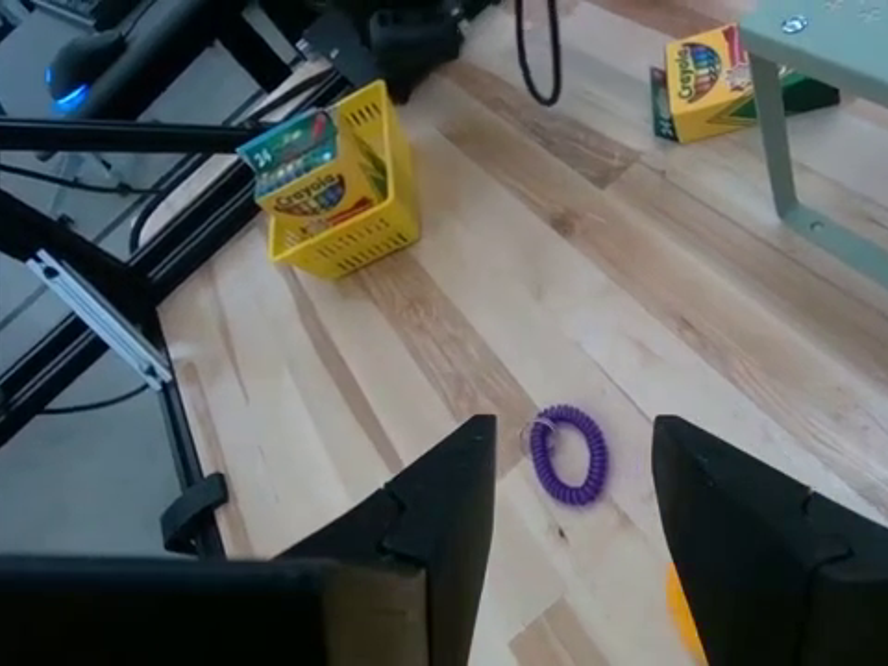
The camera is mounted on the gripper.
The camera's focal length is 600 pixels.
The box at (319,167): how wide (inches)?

4in

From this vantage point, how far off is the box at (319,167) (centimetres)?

43cm

